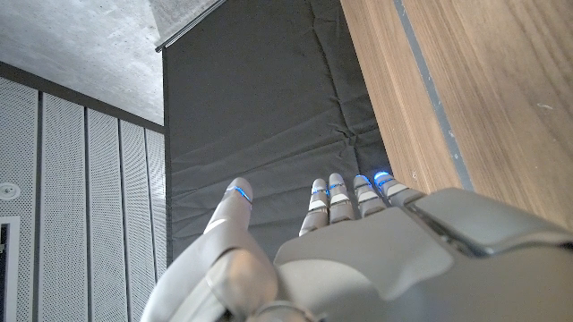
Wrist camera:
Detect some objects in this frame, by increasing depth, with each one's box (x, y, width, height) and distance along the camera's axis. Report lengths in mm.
wooden panel: [341, 0, 120, 192], 296 mm
black fabric blind: [164, 0, 225, 258], 726 mm

